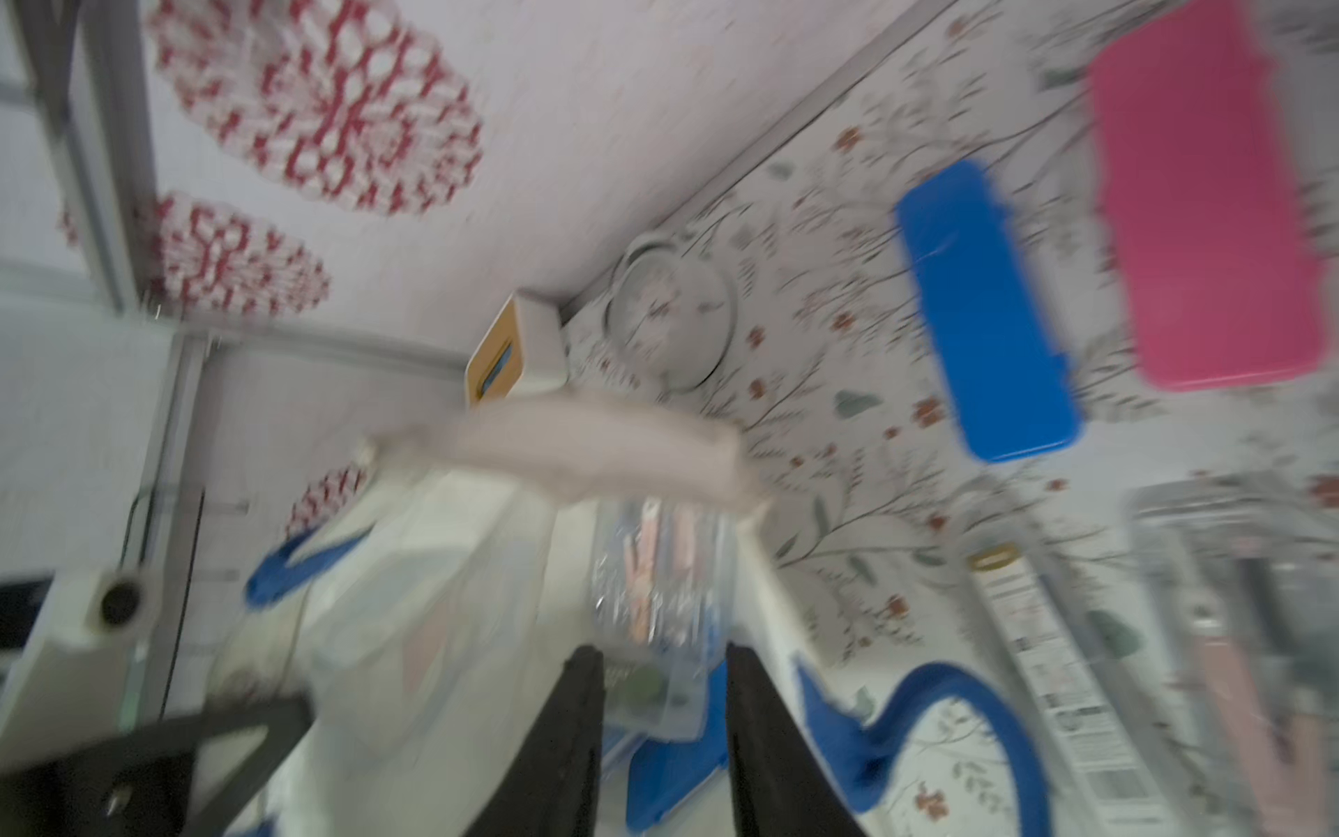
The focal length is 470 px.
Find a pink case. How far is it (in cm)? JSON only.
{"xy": [1215, 263], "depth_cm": 19.7}
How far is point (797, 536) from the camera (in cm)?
33.8
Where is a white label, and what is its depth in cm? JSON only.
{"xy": [1090, 736], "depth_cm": 20.6}
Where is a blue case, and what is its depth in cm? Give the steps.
Position in the image: (1015, 405)
Edges: (939, 174), (1032, 454)
Apparent size = sqrt((1032 - 939)^2 + (454 - 174)^2) = 295 px
Physical size ≈ 16.4 cm
Depth = focal length * physical size / apparent size = 470 * 16.4 / 295 = 26.1 cm
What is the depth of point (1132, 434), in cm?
21.8
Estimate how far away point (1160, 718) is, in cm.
20.2
